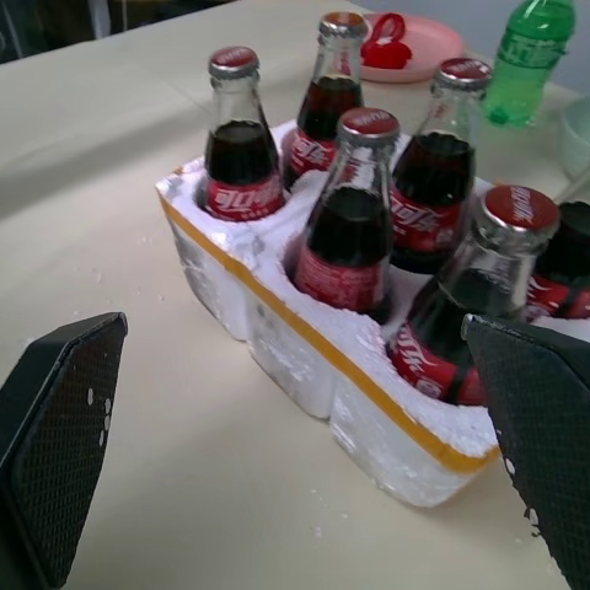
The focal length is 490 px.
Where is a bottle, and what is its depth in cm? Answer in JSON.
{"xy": [436, 165], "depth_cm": 26.8}
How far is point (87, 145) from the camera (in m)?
0.556
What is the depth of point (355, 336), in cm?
24.2
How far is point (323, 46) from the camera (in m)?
0.307
